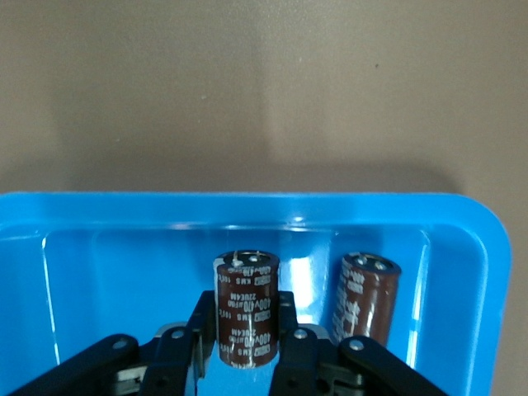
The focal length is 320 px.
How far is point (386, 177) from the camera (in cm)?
17.3
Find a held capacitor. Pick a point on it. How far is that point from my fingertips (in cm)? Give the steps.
Where the fingertips would meet: at (246, 322), depth ≈ 16.4 cm
Held capacitor: at (246, 308), depth ≈ 13.4 cm
Forward = object depth − fingertip depth = 13.4 − 16.4 = -3.0 cm
Right of the fingertips ≈ 0.2 cm
Down from the fingertips ≈ -1.7 cm
Total distance = √(forward² + right² + down²) = √((-3.0)² + 0.2² + (-1.7)²) = 3.5 cm
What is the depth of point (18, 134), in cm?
16.3
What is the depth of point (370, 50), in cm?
16.1
